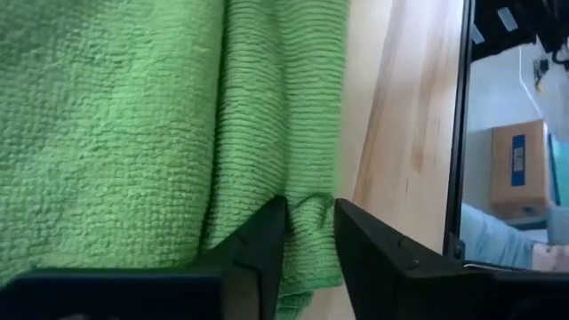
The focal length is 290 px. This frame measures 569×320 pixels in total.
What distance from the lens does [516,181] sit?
4.661 feet

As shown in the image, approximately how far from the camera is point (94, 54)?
0.073 metres

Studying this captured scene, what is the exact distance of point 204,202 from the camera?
84mm

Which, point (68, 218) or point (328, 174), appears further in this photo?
point (328, 174)

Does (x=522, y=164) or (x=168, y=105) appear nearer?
(x=168, y=105)

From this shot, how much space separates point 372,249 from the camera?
0.070 m

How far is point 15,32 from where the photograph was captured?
6.2 centimetres

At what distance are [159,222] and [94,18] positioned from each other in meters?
0.056

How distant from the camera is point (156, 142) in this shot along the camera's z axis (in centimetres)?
7.5

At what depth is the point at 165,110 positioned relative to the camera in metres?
0.077

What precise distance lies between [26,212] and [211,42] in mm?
65

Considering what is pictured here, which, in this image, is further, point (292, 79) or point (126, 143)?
point (292, 79)

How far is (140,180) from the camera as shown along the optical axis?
0.237 ft

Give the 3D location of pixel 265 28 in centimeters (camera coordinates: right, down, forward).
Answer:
(-0.8, -4.8, 10.3)

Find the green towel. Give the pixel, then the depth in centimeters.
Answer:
[160, 116], 7.6 centimeters

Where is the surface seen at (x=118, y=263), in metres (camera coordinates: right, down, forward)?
(-0.040, 0.024, 0.068)

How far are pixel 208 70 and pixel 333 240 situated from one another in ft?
0.228

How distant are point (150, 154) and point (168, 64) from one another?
1.02 inches
